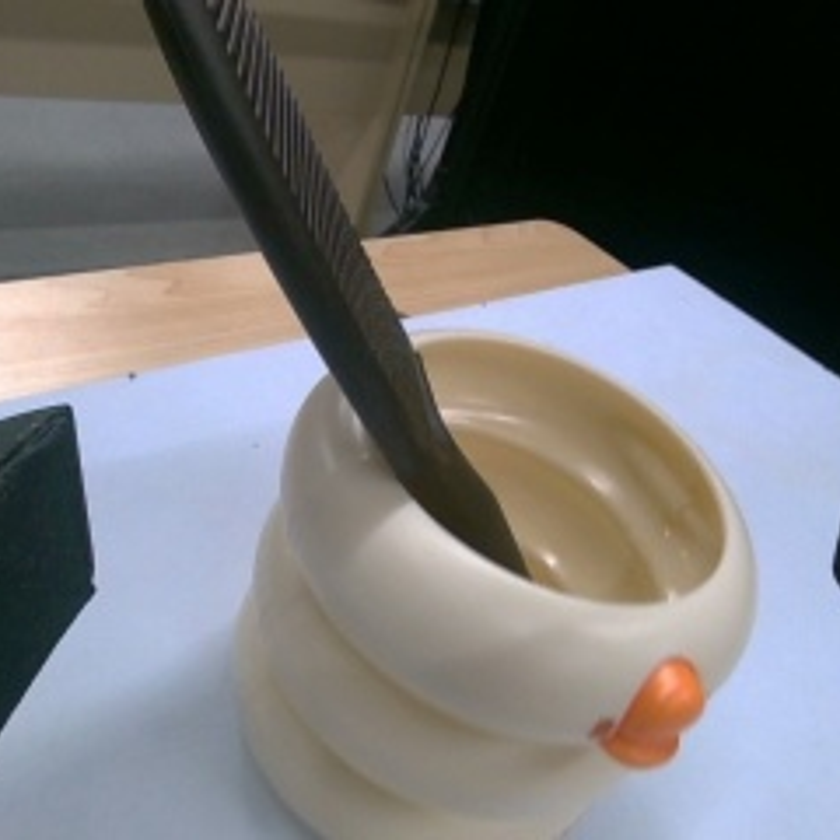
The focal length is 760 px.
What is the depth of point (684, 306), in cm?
47.9
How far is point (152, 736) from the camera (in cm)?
19.1
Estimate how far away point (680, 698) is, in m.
0.127
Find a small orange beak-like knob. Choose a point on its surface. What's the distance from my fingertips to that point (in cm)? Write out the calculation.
Where the fingertips would meet: pixel (449, 433), depth ≈ 11.2 cm
Small orange beak-like knob: pixel (642, 743), depth ≈ 13.0 cm
Ahead = object depth - fingertip depth = 13.0 - 11.2 = 1.8 cm
Right of the fingertips ≈ 3.5 cm
Down from the fingertips ≈ 5.4 cm
Distance = √(ahead² + right² + down²) = √(1.8² + 3.5² + 5.4²) = 6.7 cm
